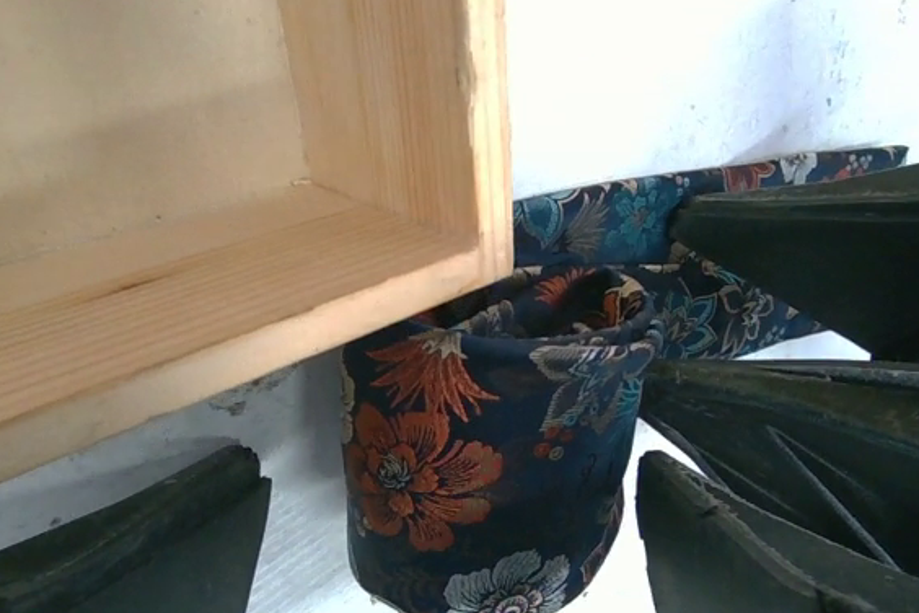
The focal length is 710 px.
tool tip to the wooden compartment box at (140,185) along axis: 17 mm
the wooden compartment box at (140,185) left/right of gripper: left
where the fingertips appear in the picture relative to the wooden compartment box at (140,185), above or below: below
